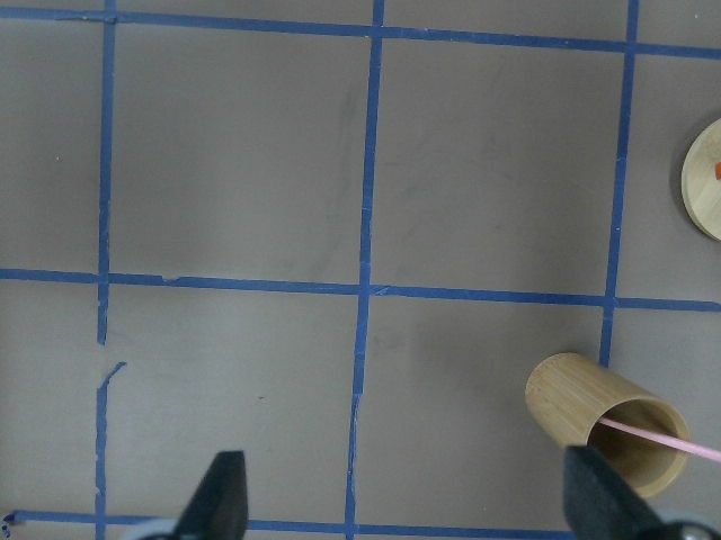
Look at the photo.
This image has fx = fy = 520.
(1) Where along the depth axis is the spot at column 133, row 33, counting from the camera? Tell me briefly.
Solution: Somewhere near 472 millimetres.
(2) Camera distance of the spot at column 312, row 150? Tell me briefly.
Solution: About 485 millimetres from the camera.
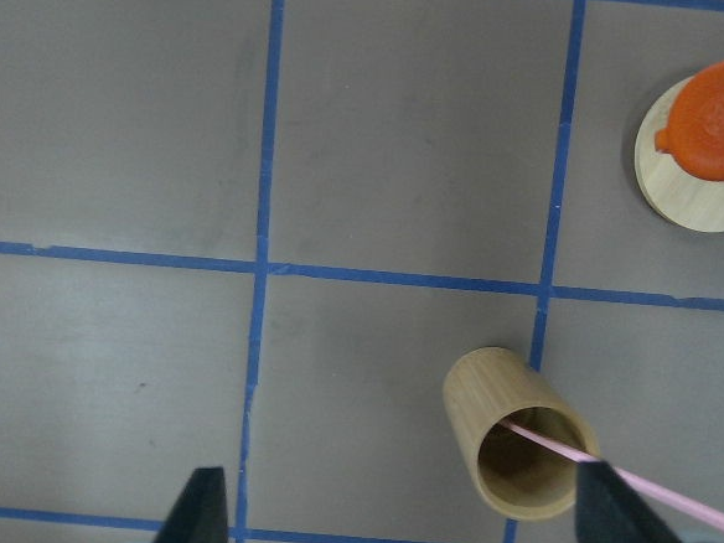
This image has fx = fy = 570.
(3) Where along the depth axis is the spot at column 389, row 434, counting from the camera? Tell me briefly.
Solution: Somewhere near 499 millimetres.
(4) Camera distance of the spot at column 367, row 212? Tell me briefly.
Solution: About 472 millimetres from the camera.
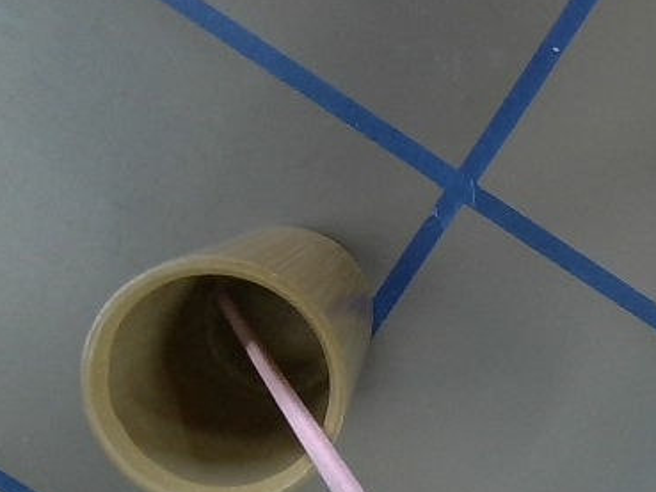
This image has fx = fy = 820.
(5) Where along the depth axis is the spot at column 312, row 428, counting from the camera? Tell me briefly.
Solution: Somewhere near 254 millimetres.
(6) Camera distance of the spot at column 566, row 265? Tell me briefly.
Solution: About 360 millimetres from the camera.
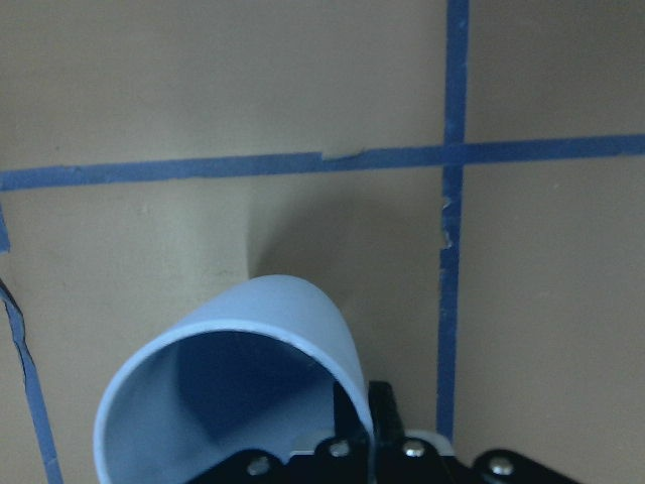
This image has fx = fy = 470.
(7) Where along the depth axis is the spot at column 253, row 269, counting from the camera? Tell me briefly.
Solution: Somewhere near 252 millimetres.
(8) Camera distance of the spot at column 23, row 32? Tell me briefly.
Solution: About 222 millimetres from the camera.
